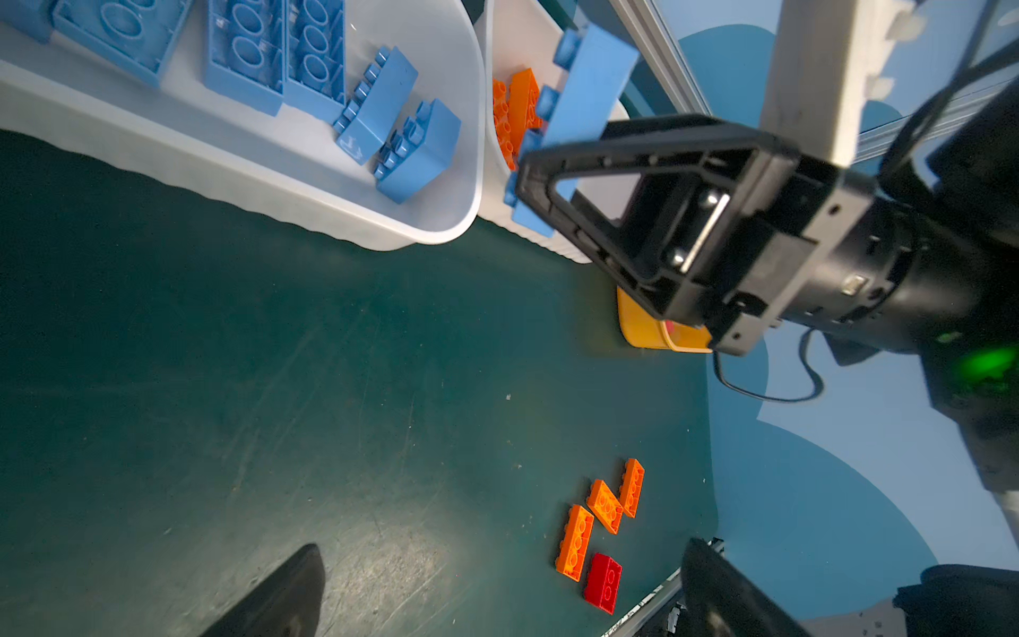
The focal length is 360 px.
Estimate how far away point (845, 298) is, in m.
0.137
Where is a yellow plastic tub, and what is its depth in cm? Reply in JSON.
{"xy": [645, 333], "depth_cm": 46.7}
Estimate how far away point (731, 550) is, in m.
0.739
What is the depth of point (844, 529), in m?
0.634
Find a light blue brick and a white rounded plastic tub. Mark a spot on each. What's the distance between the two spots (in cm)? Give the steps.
Light blue brick: pixel (415, 155), depth ≈ 21.1 cm
White rounded plastic tub: pixel (189, 155), depth ≈ 13.0 cm
Difference in the image plane ≈ 7.3 cm
Depth difference = 21.1 − 13.0 = 8.1 cm
Total distance = √(difference in the image plane² + depth difference²) = √(7.3² + 8.1²) = 10.9 cm
